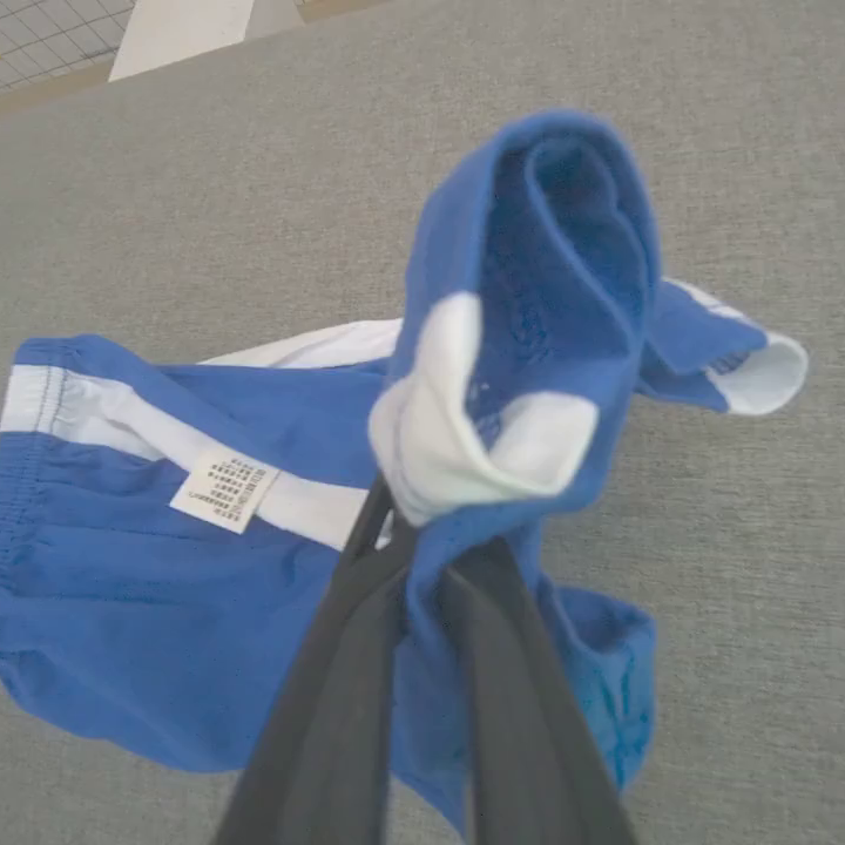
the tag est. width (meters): 0.025
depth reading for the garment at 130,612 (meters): 0.181
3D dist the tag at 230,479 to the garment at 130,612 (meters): 0.051
